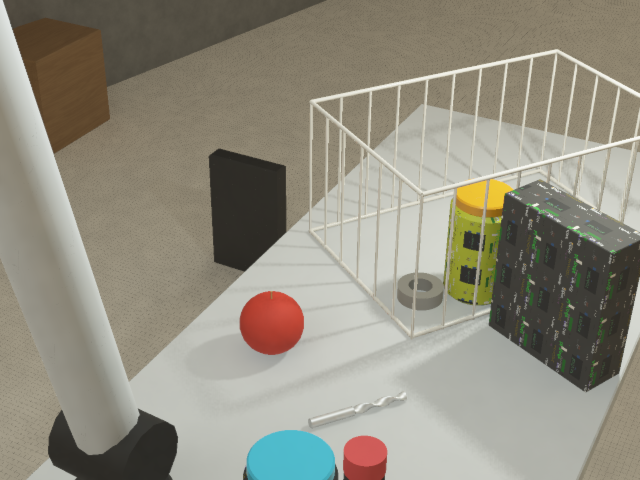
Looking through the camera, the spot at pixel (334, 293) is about 139 centimetres away.
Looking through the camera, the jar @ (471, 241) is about 131 centimetres away.
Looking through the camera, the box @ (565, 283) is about 119 centimetres away.
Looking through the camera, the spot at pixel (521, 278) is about 125 centimetres away.
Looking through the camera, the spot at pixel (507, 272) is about 127 centimetres away.
